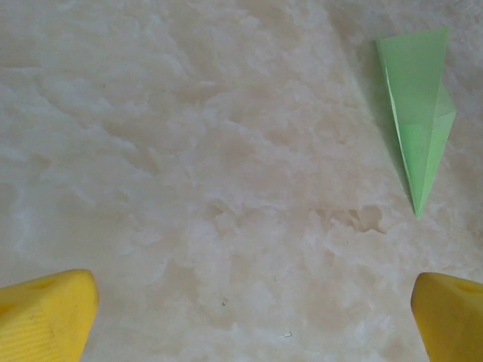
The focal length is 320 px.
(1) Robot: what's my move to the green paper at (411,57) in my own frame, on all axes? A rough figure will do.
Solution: right by 7 inches, then up by 1 inch, then forward by 11 inches
